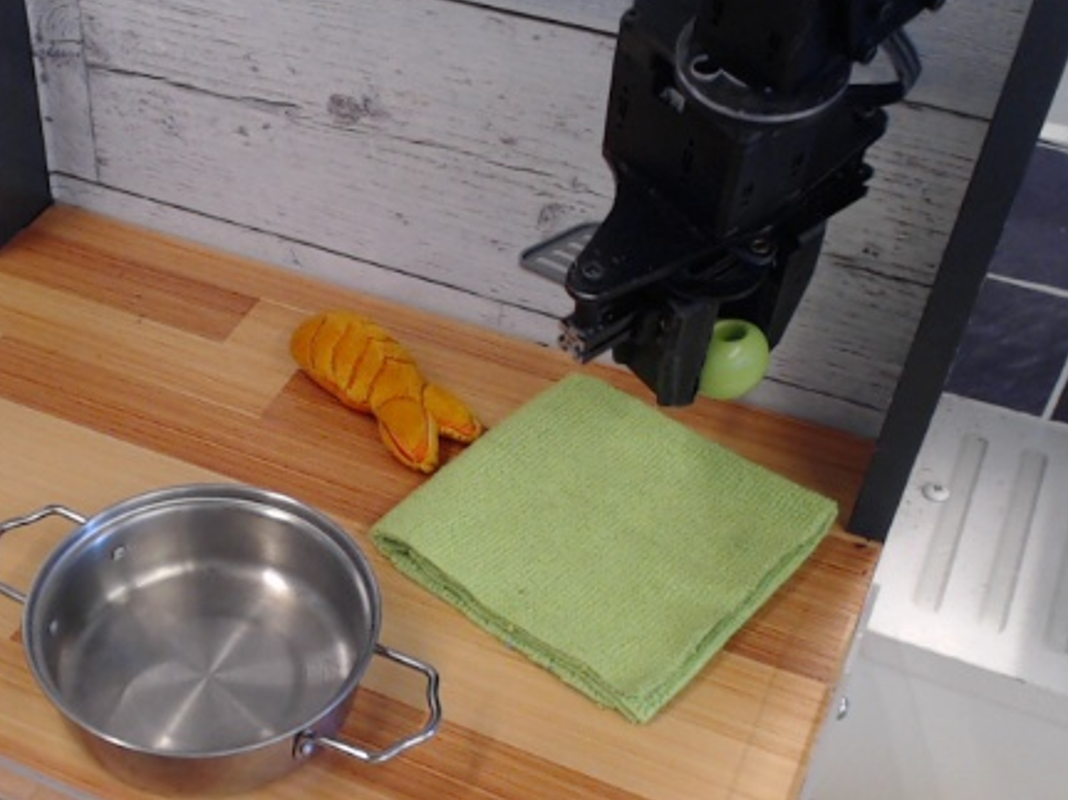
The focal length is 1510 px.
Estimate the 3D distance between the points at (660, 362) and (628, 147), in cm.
5.8
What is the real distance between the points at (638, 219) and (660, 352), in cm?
3.8
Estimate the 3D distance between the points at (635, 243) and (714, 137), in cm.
3.4
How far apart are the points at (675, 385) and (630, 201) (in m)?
0.057
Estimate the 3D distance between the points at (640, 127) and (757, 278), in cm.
6.6
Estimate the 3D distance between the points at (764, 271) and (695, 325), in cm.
3.7
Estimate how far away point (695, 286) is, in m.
0.394
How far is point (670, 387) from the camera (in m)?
0.417
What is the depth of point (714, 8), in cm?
33.6
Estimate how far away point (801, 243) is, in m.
0.400
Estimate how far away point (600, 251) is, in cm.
37.9
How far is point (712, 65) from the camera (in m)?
0.348
